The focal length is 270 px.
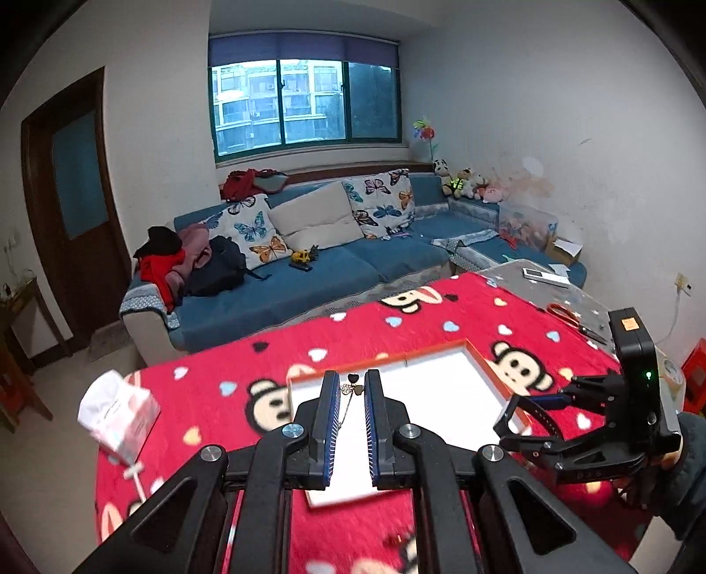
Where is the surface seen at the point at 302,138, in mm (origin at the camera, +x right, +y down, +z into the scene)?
(-524, -1698, 2321)

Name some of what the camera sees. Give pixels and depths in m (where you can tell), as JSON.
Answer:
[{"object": "tissue box", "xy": [117, 413]}, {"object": "thin gold chain necklace", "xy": [351, 390]}, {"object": "orange tray", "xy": [486, 366], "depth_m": 0.404}]

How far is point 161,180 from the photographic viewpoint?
1.37m

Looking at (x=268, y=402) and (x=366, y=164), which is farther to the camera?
(x=366, y=164)

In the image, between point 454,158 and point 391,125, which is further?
point 391,125

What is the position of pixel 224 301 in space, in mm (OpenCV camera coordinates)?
(-640, -25, 1238)

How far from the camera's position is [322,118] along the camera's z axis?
2.30 metres

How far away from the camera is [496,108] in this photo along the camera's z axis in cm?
160.5

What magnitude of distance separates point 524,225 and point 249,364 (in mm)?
1991

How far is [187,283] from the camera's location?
1.25m

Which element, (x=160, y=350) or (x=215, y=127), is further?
(x=215, y=127)

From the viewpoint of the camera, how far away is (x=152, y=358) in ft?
3.45

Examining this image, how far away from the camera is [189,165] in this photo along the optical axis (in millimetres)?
1446

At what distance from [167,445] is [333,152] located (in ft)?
8.80

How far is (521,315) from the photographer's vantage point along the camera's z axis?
1.766 ft

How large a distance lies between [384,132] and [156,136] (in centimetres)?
239.9

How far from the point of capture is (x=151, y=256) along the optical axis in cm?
109.6

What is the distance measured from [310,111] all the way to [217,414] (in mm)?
2851
